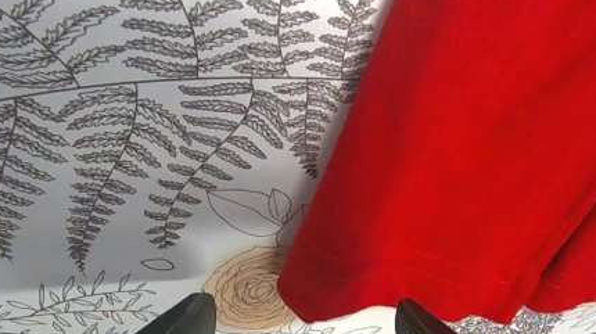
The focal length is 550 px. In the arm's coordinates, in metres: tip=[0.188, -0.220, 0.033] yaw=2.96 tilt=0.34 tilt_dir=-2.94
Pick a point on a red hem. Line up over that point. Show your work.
Red hem: pixel (427, 279)
Spot straight below the gripper: (291, 287)
Gap right in the picture ≈ 0.046 m
Gap up in the picture ≈ -0.013 m
Picture right, in the arm's axes = (cos(yaw), sin(yaw)) = (cos(2.96), sin(2.96)) = (-0.984, 0.181)
Picture up, in the arm's axes = (-sin(yaw), cos(yaw)) = (-0.181, -0.984)
Move = gap right * picture right + gap up * picture up = 0.046 * (-0.984, 0.181) + (-0.013) * (-0.181, -0.984) = (-0.043, 0.021) m
New position = tip + move = (0.188, -0.220) + (-0.043, 0.021) = (0.145, -0.199) m
Length of the move = sqrt((-0.043)^2 + 0.021^2) = 0.048 m
Lined up before moving (within 0.02 m)? 0.048 >= 0.02, so no
